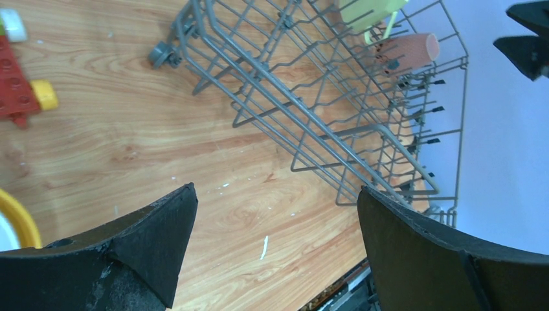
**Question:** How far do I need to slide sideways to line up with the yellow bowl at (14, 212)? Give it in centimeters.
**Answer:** left by 17.4 cm

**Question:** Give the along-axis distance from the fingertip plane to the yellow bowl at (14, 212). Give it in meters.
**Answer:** 0.006 m

